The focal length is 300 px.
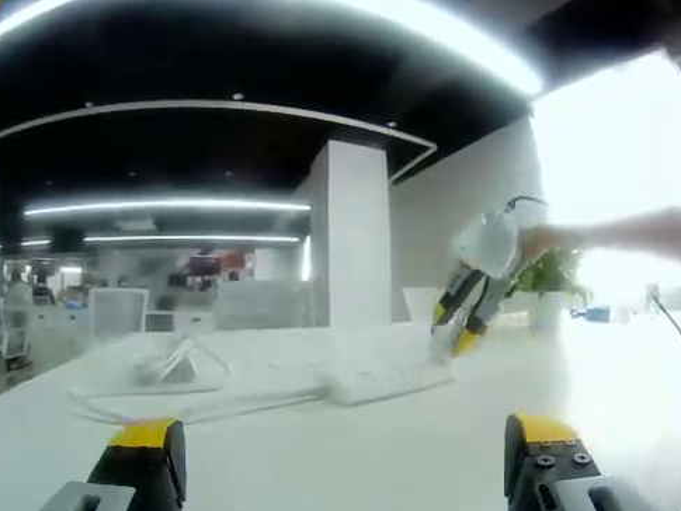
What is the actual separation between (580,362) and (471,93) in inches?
104.10

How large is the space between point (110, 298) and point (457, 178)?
337.3cm

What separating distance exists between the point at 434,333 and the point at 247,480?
1.085 ft

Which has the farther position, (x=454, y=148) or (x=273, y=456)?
(x=454, y=148)

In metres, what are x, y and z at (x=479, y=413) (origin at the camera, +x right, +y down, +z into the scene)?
(0.153, 0.168, 0.265)

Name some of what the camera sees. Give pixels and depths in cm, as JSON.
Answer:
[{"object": "desk", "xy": [339, 493], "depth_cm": 15.1}]

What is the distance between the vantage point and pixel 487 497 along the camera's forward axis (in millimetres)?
125

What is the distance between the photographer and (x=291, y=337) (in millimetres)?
874

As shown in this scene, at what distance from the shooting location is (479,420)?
0.25 m

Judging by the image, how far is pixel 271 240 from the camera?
4.84 meters

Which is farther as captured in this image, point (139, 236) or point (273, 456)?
point (139, 236)

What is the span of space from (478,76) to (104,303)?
3.21 meters

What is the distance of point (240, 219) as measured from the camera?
15.307ft

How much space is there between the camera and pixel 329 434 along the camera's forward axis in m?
0.24

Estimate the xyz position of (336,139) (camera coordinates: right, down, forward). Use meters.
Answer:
(-0.044, -1.307, 3.176)

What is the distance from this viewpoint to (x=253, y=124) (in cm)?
279.9

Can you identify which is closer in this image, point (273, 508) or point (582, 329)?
point (273, 508)

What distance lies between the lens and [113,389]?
0.968ft
